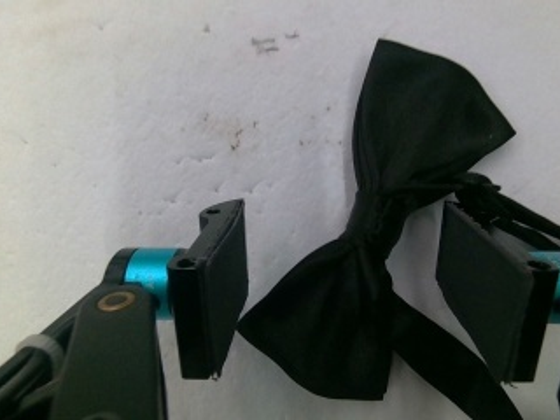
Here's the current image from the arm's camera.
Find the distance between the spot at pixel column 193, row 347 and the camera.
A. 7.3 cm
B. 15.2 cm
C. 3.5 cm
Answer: A
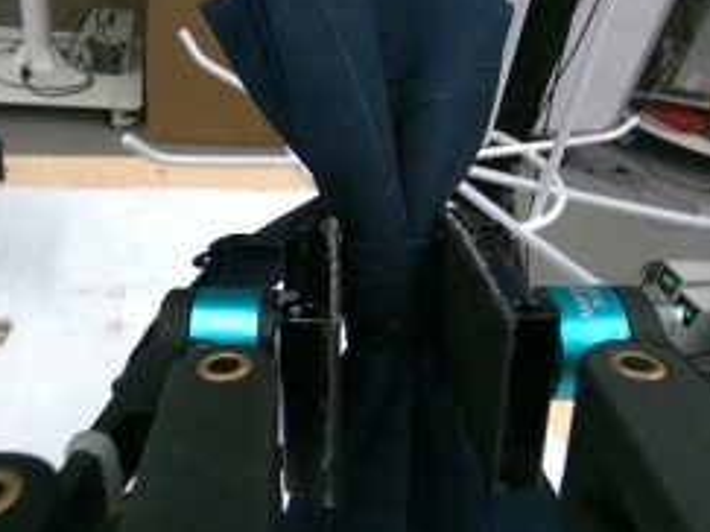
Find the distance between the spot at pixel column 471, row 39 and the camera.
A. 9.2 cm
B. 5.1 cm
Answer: A
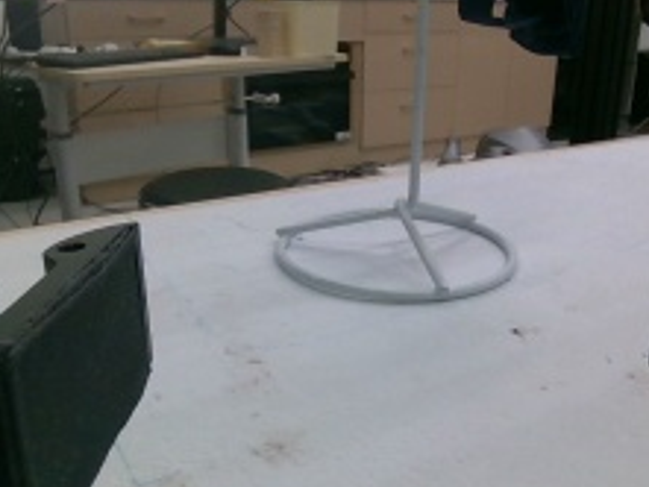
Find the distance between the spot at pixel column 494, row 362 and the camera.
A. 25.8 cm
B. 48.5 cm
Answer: A
